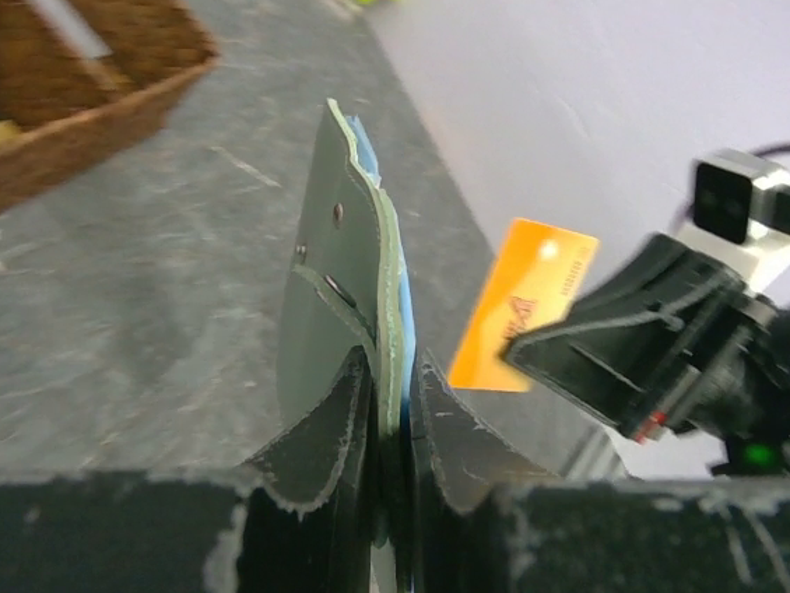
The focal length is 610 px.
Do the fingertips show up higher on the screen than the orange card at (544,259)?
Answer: No.
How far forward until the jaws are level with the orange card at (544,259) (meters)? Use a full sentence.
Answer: The remaining forward travel before the fingers are even with the orange card at (544,259) is 0.099m.
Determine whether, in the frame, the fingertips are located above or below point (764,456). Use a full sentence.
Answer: In the frame, the fingertips are above point (764,456).
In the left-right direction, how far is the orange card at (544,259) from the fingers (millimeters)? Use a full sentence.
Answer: Laterally, the orange card at (544,259) lies away from the gripper tips by 67mm to the right.
